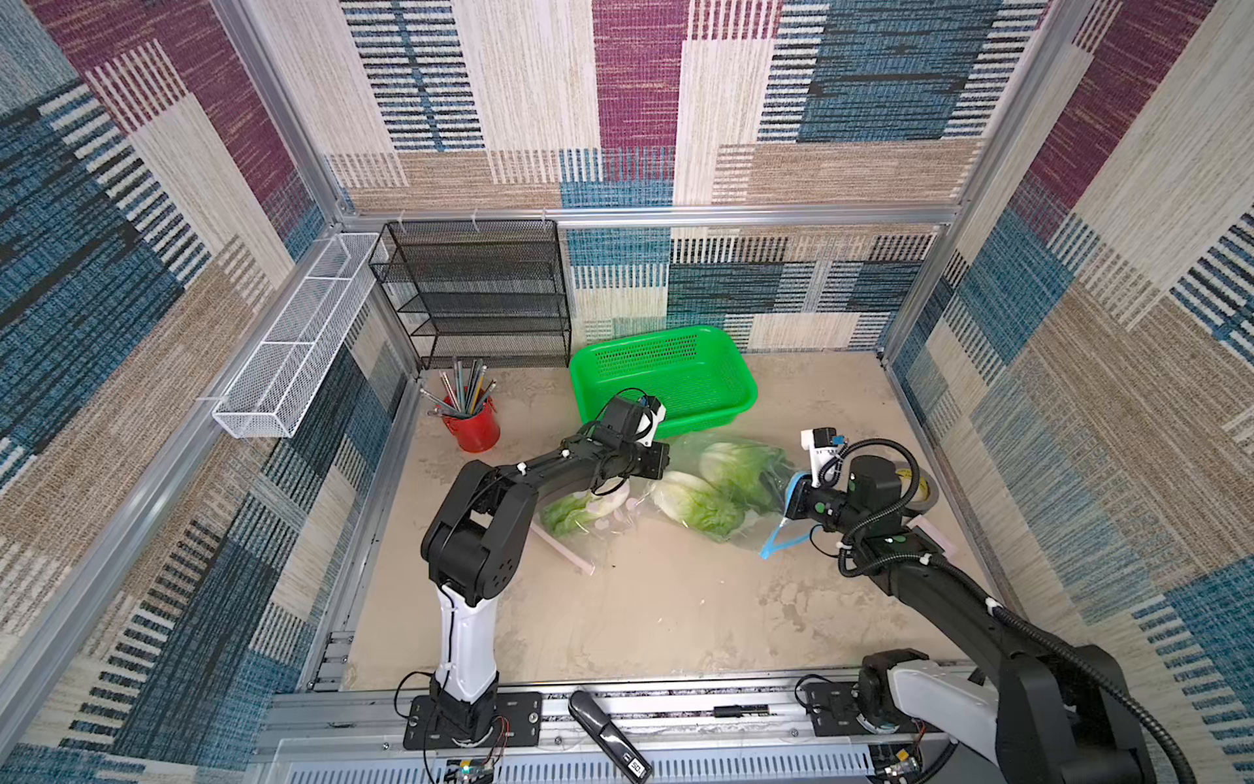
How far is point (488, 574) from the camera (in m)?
0.513
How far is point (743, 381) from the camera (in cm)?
106.2
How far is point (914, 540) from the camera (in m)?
0.641
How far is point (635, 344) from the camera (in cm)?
114.2
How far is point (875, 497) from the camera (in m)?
0.650
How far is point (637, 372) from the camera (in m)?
1.184
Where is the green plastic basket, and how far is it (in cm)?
(694, 375), 119.0 cm
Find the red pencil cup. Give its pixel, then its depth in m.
(478, 432), 1.060 m
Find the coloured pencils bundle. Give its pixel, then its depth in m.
(473, 396), 1.023 m
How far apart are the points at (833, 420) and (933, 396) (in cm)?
22.3
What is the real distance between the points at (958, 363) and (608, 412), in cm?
73.9
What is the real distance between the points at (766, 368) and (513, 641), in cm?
81.4
